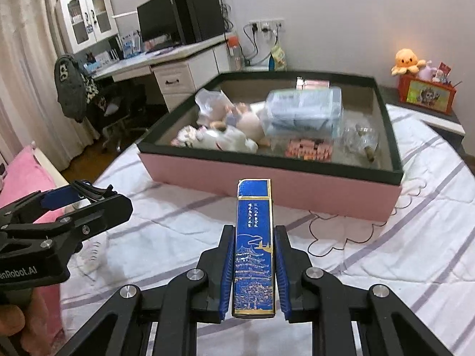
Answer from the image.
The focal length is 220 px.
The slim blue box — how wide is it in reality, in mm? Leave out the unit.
18
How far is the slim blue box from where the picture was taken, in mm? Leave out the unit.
92
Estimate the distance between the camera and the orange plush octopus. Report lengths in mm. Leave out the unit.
826
